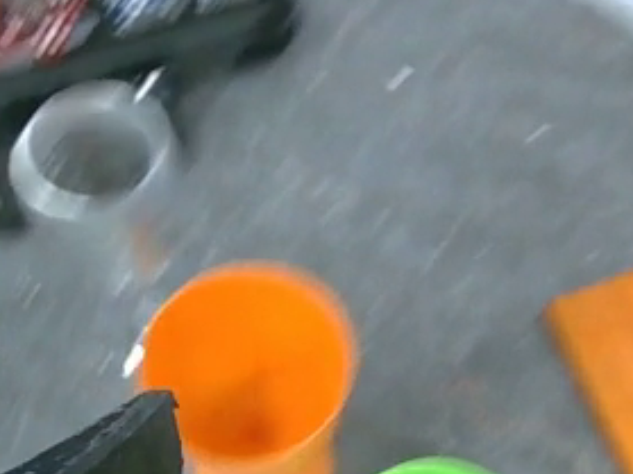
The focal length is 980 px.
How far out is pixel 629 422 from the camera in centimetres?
52.6

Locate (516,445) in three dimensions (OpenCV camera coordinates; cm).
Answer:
(11.4, 11.8, 54.1)

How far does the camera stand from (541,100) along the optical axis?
0.650m

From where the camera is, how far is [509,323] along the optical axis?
22.65 inches

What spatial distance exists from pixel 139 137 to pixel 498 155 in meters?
0.276

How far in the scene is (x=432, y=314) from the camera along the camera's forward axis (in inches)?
22.77

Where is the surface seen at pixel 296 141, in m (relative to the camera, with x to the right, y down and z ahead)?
(-0.010, -0.060, 0.633)

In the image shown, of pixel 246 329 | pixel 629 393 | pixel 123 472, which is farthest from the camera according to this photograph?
pixel 629 393

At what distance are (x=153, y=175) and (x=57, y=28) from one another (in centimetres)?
22.9

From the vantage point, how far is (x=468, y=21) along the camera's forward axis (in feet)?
2.231

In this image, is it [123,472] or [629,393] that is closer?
[123,472]

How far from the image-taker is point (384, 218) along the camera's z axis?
608 mm

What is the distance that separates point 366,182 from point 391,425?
158 mm

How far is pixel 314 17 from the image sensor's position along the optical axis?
2.232 ft

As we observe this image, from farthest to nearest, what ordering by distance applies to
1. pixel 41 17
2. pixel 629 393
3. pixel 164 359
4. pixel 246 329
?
pixel 41 17 → pixel 629 393 → pixel 246 329 → pixel 164 359

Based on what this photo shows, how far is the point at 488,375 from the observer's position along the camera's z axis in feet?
1.838

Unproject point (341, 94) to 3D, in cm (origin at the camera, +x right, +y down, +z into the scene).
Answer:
(1.9, -9.3, 65.1)

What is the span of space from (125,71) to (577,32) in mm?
306

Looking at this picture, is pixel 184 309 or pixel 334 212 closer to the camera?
pixel 184 309

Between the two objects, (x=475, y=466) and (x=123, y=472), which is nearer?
(x=123, y=472)

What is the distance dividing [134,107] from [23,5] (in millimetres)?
218

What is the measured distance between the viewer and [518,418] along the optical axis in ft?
1.798

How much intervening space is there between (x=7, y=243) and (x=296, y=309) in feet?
0.823
